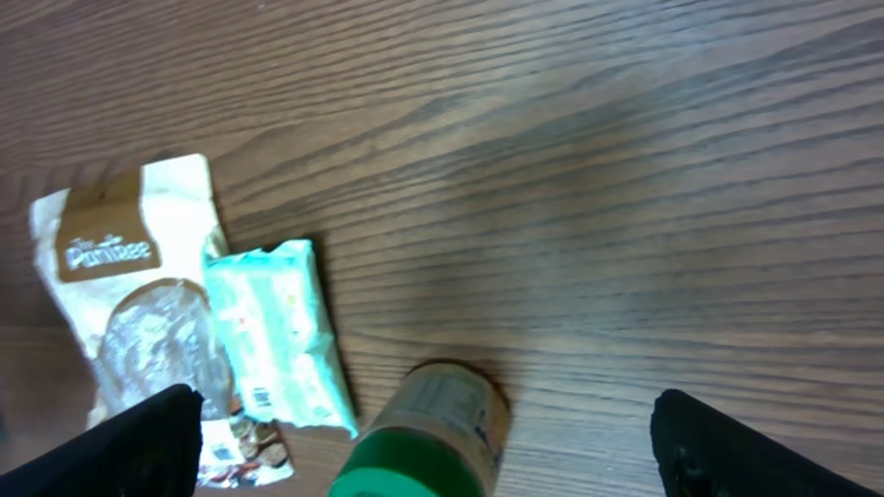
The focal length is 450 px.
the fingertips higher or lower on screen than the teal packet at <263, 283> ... lower
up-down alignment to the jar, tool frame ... down 8.2 centimetres
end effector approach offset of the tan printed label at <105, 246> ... 17.8 centimetres
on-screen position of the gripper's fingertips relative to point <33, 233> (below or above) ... below
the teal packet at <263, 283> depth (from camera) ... 24.1 centimetres
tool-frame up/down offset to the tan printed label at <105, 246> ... down 4.4 centimetres
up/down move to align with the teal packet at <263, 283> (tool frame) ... down 4.7 centimetres
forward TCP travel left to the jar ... 5.9 centimetres
